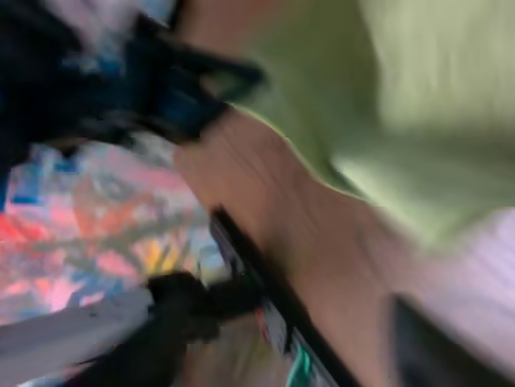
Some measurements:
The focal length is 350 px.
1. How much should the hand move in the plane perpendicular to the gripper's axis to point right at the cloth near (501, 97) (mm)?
127 right and 38 up
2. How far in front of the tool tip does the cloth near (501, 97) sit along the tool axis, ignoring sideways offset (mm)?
135
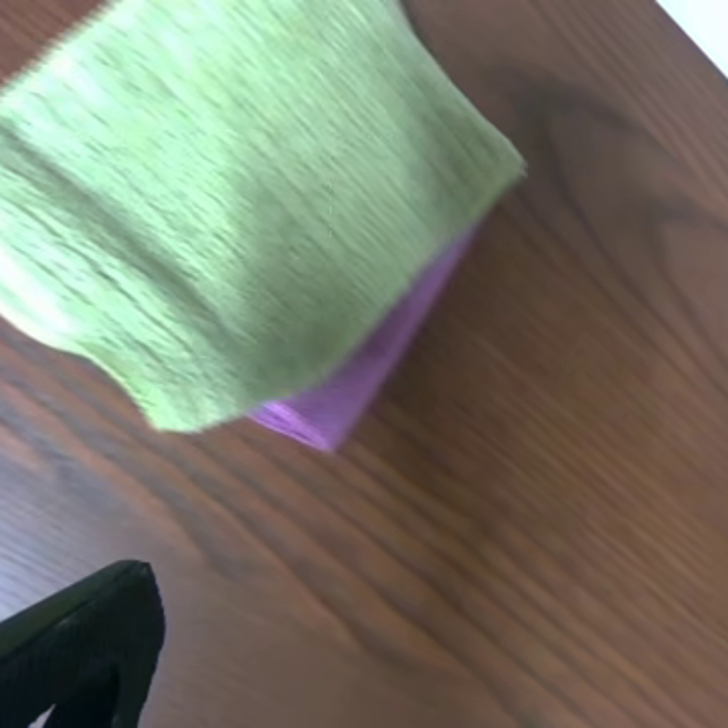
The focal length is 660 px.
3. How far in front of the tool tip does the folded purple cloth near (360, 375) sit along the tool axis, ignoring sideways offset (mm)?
156
